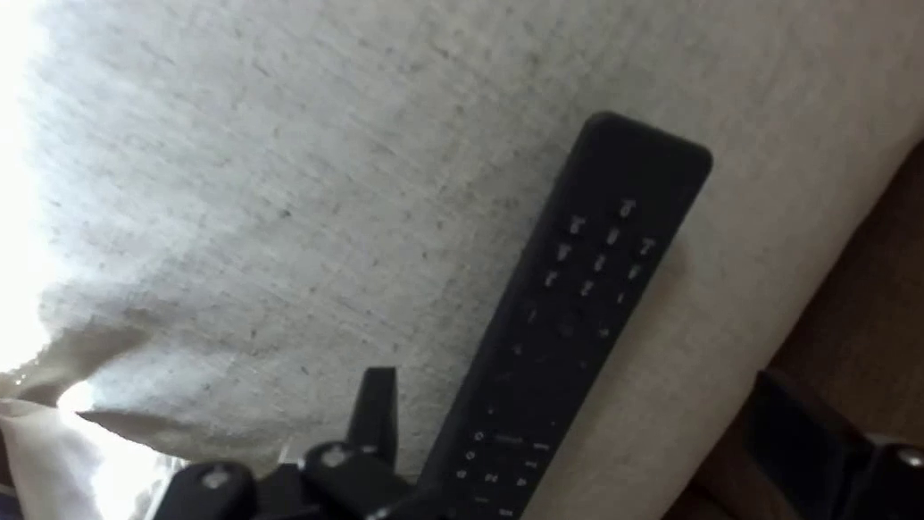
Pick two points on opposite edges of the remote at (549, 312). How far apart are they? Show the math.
Physical size ≈ 4.3 cm
Endpoints: (506, 289), (612, 347)
Size in the image = √((612 - 506)² + (347 - 289)²) = 121 px
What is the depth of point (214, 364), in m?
0.238
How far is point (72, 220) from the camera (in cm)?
21.6
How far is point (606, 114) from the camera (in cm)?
19.4
